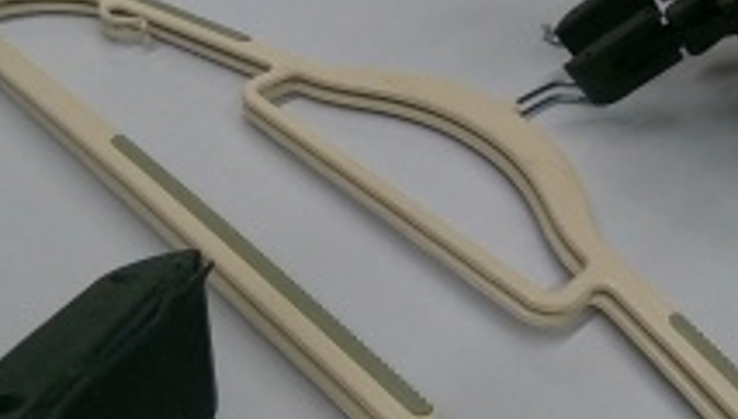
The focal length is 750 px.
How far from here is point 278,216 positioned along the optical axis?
256 millimetres

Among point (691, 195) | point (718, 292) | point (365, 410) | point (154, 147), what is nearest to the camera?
point (365, 410)

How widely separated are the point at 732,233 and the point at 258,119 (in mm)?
177

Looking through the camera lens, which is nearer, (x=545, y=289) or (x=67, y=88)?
(x=545, y=289)

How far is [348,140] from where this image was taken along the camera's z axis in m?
0.287

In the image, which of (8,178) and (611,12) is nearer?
(8,178)

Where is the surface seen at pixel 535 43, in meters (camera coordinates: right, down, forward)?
(0.076, -0.075, 0.339)

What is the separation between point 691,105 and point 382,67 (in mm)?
131

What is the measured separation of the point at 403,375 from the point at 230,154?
4.50 inches

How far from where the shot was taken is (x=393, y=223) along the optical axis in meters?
0.253

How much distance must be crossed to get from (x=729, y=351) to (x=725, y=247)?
46 mm

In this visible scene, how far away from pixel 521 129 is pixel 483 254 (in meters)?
0.068

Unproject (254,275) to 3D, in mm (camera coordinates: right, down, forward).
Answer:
(-34, 20, 233)

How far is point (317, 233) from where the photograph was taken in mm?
251

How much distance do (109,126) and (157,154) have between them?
0.024 meters

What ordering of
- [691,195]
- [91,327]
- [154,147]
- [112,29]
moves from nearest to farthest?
[91,327]
[691,195]
[154,147]
[112,29]

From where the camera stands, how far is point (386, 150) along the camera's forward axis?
28.2 centimetres

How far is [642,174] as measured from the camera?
272 mm

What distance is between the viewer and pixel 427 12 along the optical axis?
0.358m

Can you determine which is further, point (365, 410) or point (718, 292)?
point (718, 292)

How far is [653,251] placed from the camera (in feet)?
0.798

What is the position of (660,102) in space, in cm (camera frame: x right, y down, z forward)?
(12.2, -4.5, 30.6)

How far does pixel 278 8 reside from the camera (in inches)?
14.13
